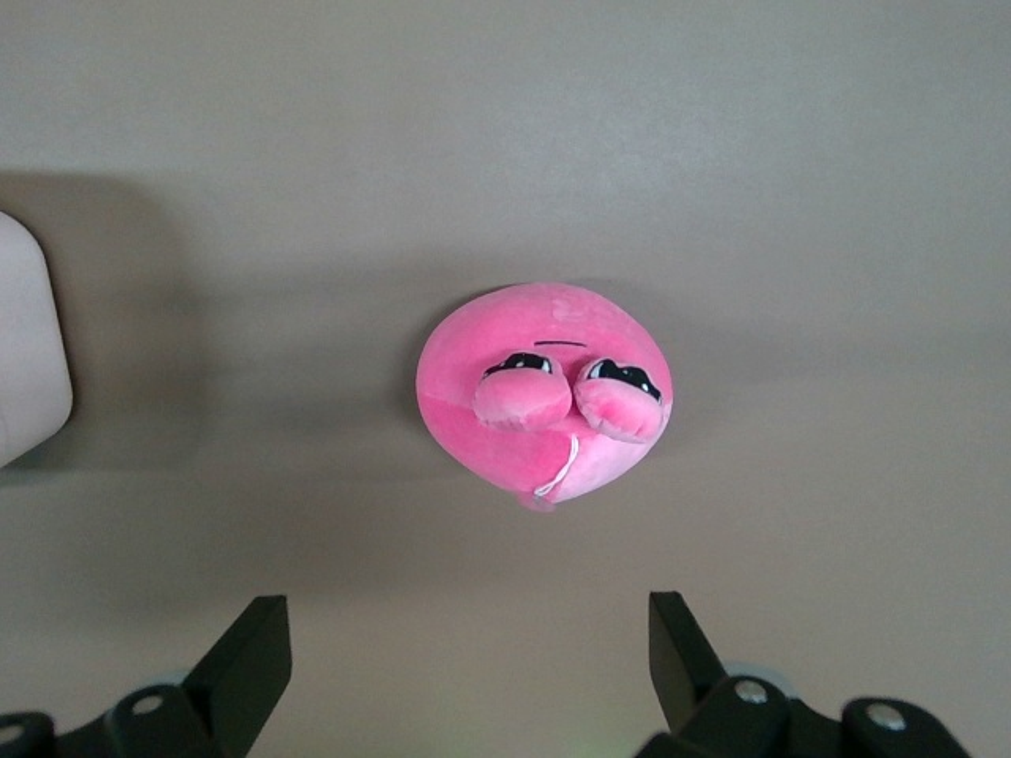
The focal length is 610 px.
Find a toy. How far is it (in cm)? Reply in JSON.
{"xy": [545, 387], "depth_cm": 32.9}
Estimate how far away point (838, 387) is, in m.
0.520
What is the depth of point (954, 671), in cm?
60.4
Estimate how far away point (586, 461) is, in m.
0.391
